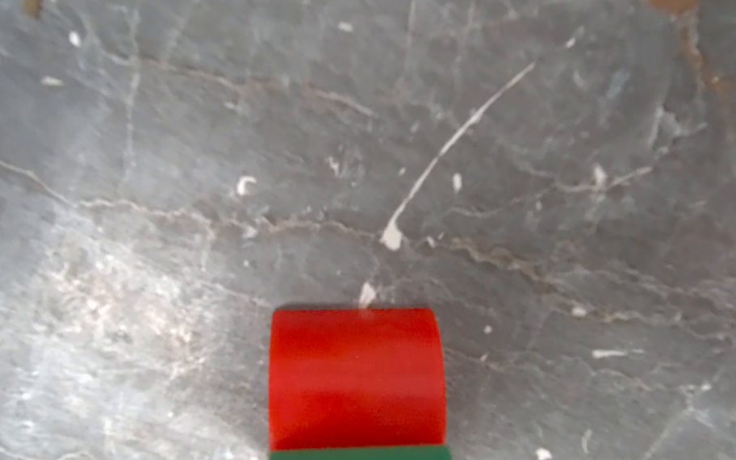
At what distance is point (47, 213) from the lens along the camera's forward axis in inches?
3.85

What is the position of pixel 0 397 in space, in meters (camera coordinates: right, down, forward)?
(-0.073, 0.031, 0.105)

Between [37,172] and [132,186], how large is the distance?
0.051 ft

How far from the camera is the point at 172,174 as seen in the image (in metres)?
0.098

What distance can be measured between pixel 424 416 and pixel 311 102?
2.19 inches

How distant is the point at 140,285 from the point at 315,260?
3.3cm

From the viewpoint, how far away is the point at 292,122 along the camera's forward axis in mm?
97

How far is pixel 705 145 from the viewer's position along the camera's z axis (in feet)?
0.340

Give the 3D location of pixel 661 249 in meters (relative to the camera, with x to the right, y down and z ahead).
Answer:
(0.058, 0.004, 0.108)

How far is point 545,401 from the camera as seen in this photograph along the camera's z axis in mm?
114

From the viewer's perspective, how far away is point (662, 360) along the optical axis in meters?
0.114

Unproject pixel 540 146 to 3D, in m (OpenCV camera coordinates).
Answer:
(0.031, -0.013, 0.101)

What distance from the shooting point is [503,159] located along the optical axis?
101mm

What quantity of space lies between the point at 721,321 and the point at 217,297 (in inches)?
4.11

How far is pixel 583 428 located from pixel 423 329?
0.157 feet

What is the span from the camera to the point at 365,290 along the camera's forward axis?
105 mm

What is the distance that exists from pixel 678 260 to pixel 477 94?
0.172ft

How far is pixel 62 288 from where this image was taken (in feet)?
0.331
